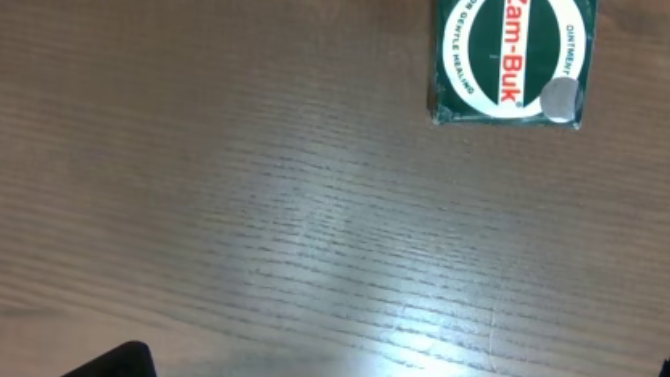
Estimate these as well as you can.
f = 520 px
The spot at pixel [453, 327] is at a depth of 26 cm.
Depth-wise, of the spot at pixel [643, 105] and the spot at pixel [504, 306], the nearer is the spot at pixel [643, 105].
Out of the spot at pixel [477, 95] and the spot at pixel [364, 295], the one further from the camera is the spot at pixel [364, 295].
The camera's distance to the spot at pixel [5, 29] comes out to 25 cm.
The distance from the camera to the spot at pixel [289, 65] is 23 cm.
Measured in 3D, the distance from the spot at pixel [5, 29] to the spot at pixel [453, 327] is 25 cm.
